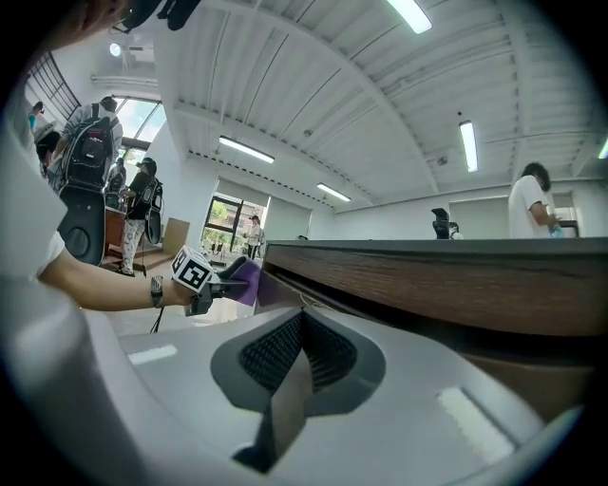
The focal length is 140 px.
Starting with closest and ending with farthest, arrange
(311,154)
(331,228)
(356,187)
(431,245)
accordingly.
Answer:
(431,245), (311,154), (356,187), (331,228)

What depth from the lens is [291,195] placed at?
4.94 metres

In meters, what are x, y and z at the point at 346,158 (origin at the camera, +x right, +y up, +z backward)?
(0.959, 1.650, -2.853)

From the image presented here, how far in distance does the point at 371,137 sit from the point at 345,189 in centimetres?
186.9

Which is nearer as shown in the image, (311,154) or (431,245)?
(431,245)

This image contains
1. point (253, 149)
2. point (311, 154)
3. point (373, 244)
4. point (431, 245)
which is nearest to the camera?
point (431, 245)

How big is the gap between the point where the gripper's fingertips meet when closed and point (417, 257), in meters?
0.12

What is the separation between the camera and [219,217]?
4028 mm

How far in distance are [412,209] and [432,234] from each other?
0.90 m

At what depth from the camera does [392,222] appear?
149.89 inches

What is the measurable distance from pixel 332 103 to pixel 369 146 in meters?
1.09

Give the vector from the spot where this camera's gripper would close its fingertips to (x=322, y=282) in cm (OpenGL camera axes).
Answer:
(3.7, -1.7, -9.8)

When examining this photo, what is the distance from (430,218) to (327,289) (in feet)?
13.91

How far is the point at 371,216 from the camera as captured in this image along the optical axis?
442.1cm

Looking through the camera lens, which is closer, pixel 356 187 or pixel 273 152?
pixel 273 152

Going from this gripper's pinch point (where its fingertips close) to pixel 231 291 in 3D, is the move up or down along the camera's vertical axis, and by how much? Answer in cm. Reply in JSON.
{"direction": "down", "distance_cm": 10.0}

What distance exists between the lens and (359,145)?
238.0 centimetres

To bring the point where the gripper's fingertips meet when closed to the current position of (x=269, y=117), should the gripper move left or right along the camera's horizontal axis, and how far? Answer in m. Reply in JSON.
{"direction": "left", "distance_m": 0.568}

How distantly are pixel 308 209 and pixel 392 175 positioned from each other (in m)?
3.13

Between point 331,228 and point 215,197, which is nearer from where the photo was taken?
point 215,197

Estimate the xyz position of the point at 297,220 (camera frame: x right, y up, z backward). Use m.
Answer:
(-0.159, 0.507, -5.158)

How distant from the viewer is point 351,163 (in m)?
2.97

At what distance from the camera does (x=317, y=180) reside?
4.01m

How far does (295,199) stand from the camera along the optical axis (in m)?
5.03

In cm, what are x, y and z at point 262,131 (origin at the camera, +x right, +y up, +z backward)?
(-78.1, 204.5, -244.0)

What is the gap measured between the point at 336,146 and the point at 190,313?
3.15 m

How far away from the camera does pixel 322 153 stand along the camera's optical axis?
111.61 inches
